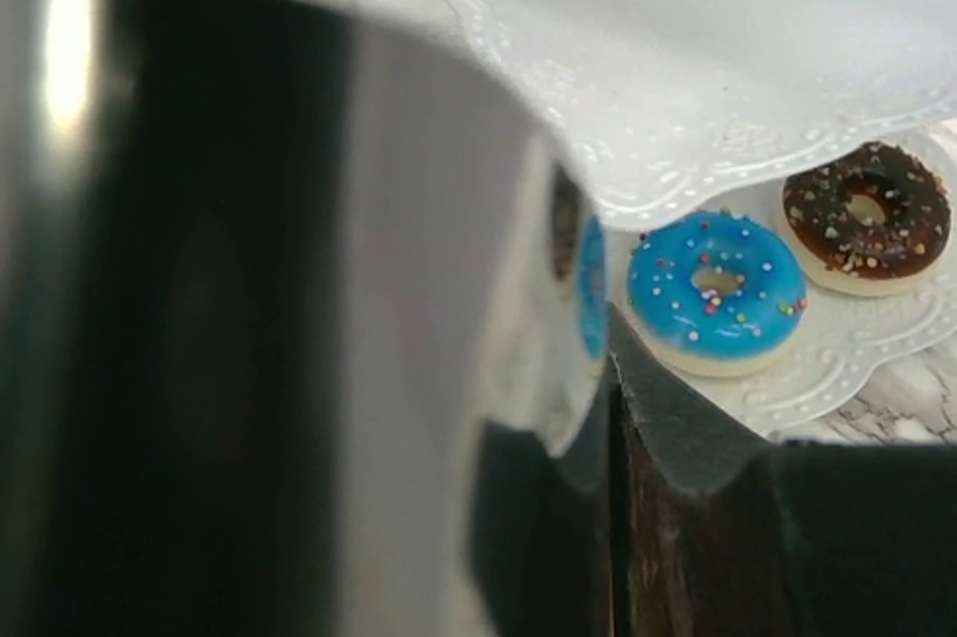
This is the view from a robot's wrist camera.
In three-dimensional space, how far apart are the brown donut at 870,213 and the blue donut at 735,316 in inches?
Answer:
3.2 inches.
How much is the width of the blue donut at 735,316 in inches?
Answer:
2.6 inches.
